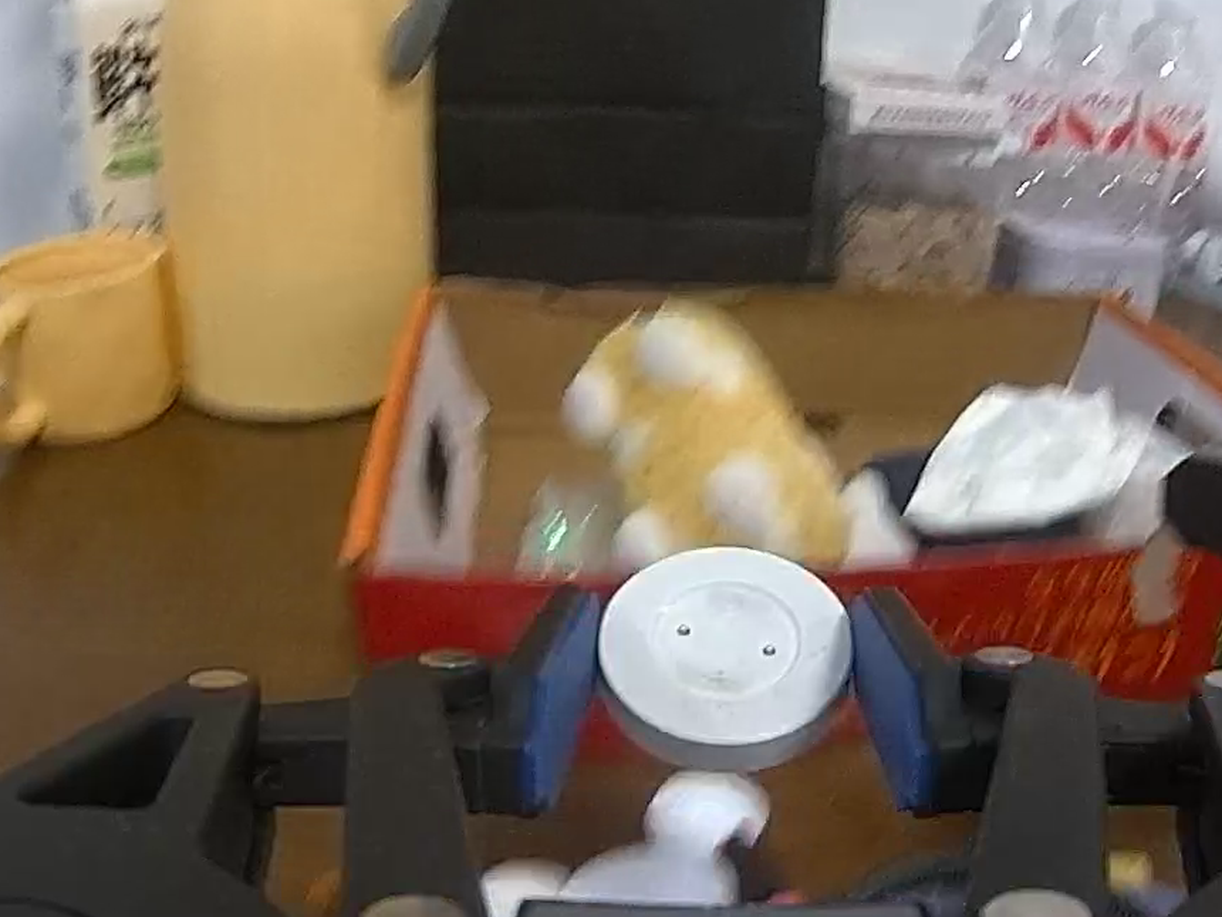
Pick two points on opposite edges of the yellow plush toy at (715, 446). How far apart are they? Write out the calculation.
True size ≈ 5.4 cm
Opposite edges: (621, 484), (797, 415)
Size in the image = √((797 − 621)² + (484 − 415)²) = 189 px
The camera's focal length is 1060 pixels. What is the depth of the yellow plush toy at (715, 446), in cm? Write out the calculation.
Distance from the camera = focal length × true size / size in the image = 1060 × 5.4 / 189 = 30.3 cm
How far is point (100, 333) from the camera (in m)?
0.43
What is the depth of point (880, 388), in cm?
51.2
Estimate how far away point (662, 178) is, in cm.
62.0
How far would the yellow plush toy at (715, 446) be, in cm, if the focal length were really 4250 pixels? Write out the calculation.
Distance from the camera = focal length × true size / size in the image = 4250 × 5.4 / 189 = 121.4 cm
